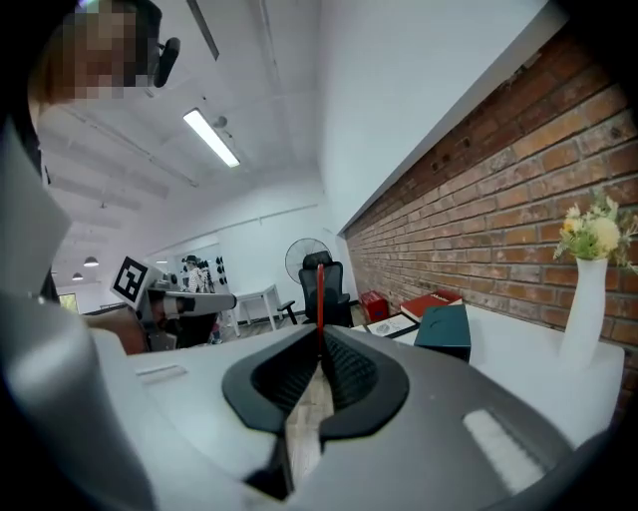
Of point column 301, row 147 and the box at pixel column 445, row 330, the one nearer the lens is the box at pixel column 445, row 330.
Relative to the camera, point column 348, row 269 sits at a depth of 2.89 m.
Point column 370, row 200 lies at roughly 1.10 m from the camera.
